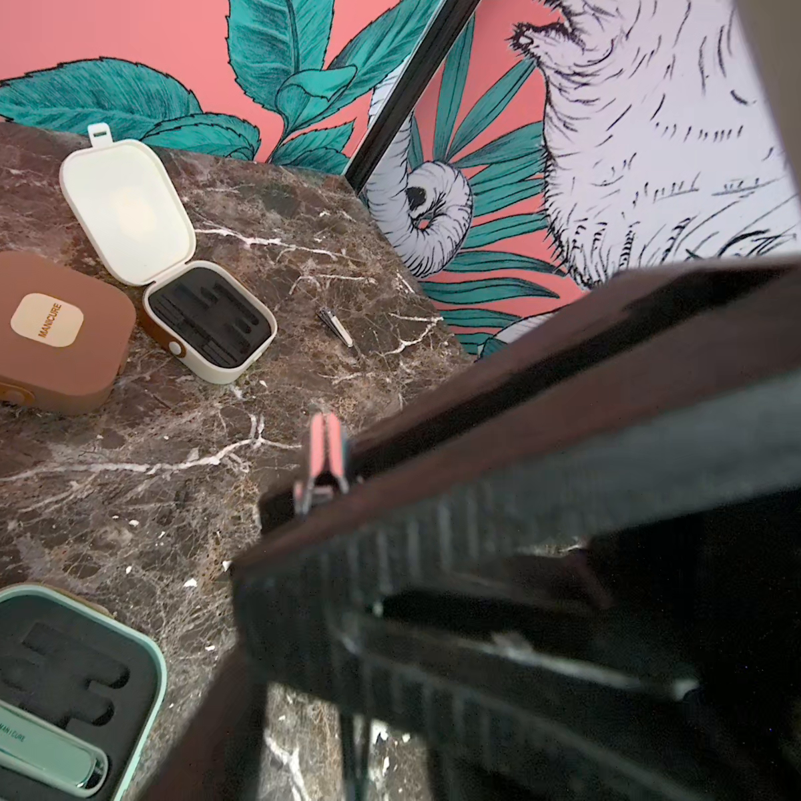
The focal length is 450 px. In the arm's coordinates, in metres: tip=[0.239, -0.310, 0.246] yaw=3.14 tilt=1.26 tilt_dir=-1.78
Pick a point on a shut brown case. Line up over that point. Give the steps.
Shut brown case: at (34, 332)
Where the gripper would land: (114, 753)
Gap right in the image ≈ -0.127 m
Gap up in the image ≈ 0.212 m
Image right, in the arm's axes = (cos(yaw), sin(yaw)) = (cos(3.14), sin(3.14)) = (-1.000, 0.002)
Image up, in the arm's axes = (-sin(yaw), cos(yaw)) = (-0.002, -1.000)
Move = gap right * image right + gap up * image up = -0.127 * (-1.000, 0.002) + 0.212 * (-0.002, -1.000) = (0.127, -0.212) m
Target = tip + move = (0.239, -0.310) + (0.127, -0.212) = (0.366, -0.522) m
Distance to move = sqrt(0.127^2 + (-0.212)^2) = 0.247 m
Lined up already (within 0.02 m)? 0.247 >= 0.02, so no
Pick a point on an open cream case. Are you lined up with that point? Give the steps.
Open cream case: at (206, 332)
Where the gripper would land: (114, 753)
Gap right in the image ≈ -0.015 m, ignoring height (the point only appears right of the landing spot because of the viewpoint)
Gap up in the image ≈ 0.289 m
Image right, in the arm's axes = (cos(yaw), sin(yaw)) = (cos(3.14), sin(3.14)) = (-1.000, 0.002)
Image up, in the arm's axes = (-sin(yaw), cos(yaw)) = (-0.002, -1.000)
Move = gap right * image right + gap up * image up = -0.015 * (-1.000, 0.002) + 0.289 * (-0.002, -1.000) = (0.014, -0.289) m
Target = tip + move = (0.239, -0.310) + (0.014, -0.289) = (0.253, -0.599) m
Distance to move = sqrt(0.014^2 + (-0.289)^2) = 0.289 m
Lined up (within 0.02 m)? 0.289 >= 0.02, so no
